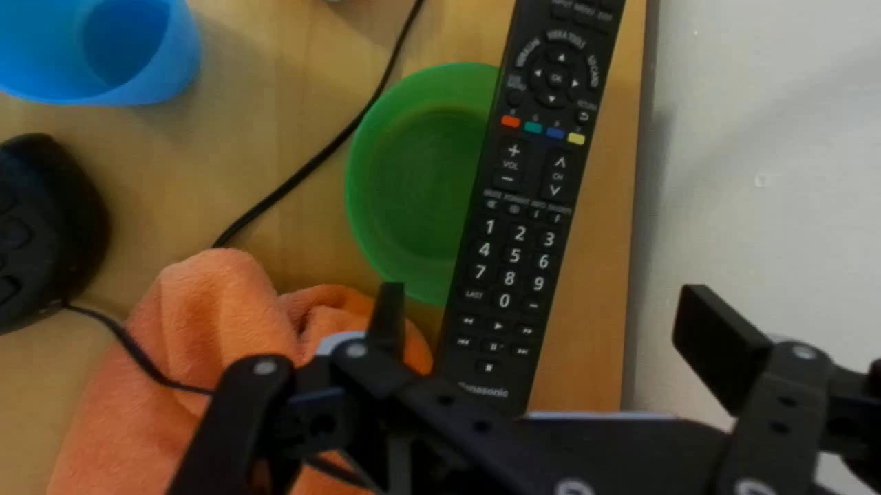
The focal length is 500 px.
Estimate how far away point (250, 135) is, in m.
0.27
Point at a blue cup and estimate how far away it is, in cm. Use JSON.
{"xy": [97, 42], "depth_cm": 24.2}
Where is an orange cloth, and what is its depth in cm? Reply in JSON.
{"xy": [208, 345], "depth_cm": 24.2}
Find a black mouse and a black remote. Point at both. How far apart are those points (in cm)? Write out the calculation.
Black mouse: pixel (40, 227), depth ≈ 21.8 cm
Black remote: pixel (544, 180), depth ≈ 23.0 cm
Gap in the image plane ≈ 22.1 cm
Depth gap = 23.0 - 21.8 = 1.2 cm
Straight-line distance = √(gap in the image plane² + depth gap²) = √(22.1² + 1.2²) = 22.1 cm
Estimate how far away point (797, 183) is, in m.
0.24
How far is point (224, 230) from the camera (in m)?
0.27
